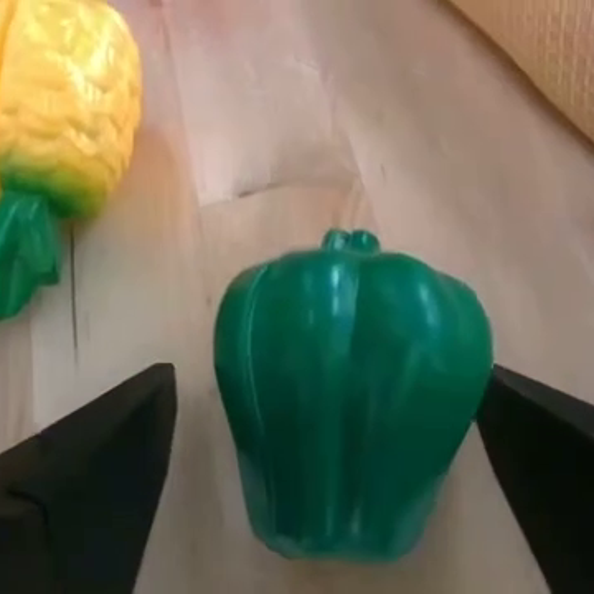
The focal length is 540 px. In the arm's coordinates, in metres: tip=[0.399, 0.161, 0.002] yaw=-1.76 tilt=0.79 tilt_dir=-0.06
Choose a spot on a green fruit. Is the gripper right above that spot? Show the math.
Green fruit: at (355, 348)
Going straight down, the gripper lands at: (340, 386)
Offset right in the image ≈ 0.004 m
Offset up in the image ≈ -0.002 m
Image right, in the arm's axes = (cos(yaw), sin(yaw)) = (cos(-1.76), sin(-1.76)) = (-0.188, -0.982)
Image up, in the arm's axes = (-sin(yaw), cos(yaw)) = (0.982, -0.188)
Move = offset right × image right + offset up × image up = 0.004 × (-0.188, -0.982) + (-0.002) × (0.982, -0.188) = (-0.003, -0.004) m
New position = tip + move = (0.399, 0.161) + (-0.003, -0.004) = (0.396, 0.157) m
Length of the move = √((-0.003)² + (-0.004)²) = 0.005 m
Lined up (within 0.02 m)? 0.005 < 0.02, so yes
